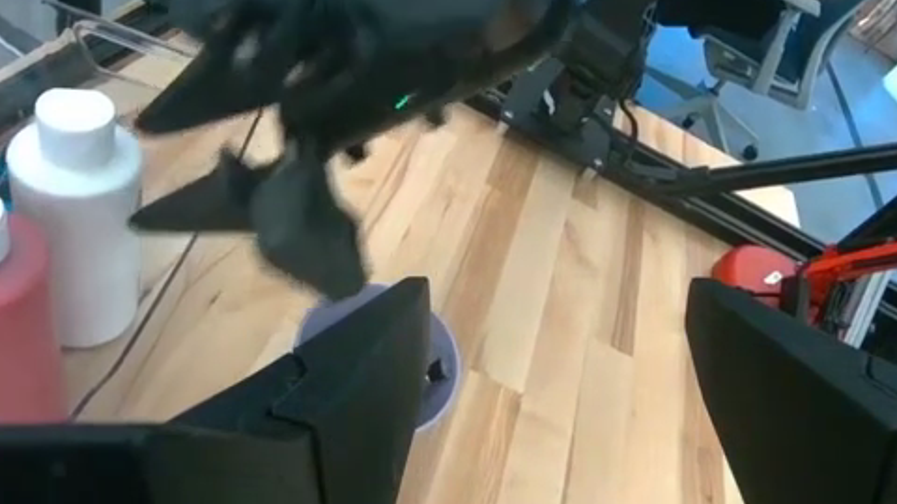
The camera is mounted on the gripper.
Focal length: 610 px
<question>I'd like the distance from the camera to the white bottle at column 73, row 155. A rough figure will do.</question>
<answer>about 244 millimetres</answer>
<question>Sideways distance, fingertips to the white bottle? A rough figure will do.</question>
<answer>190 millimetres to the left</answer>
